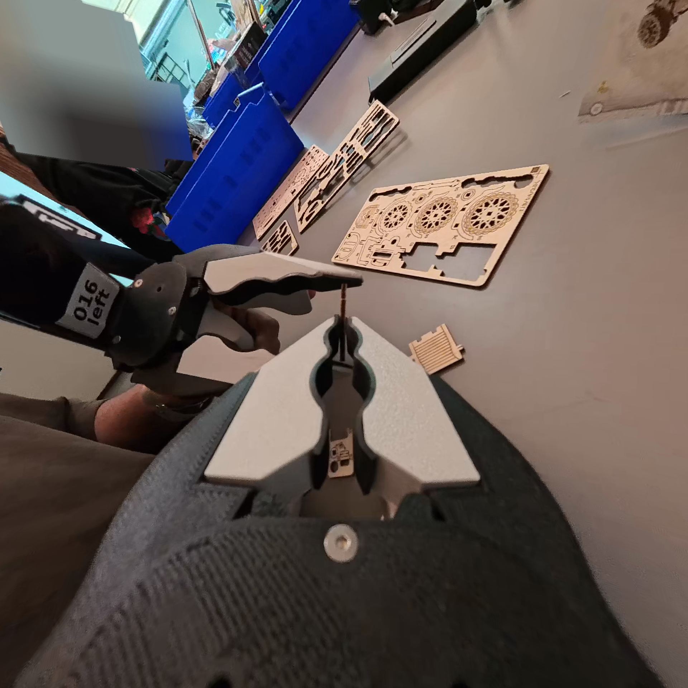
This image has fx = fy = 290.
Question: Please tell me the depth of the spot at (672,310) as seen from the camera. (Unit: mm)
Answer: 120

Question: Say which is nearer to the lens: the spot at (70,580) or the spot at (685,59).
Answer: spot at (685,59)

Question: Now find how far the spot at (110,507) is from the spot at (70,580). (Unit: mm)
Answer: 48

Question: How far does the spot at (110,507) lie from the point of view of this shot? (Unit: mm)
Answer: 215

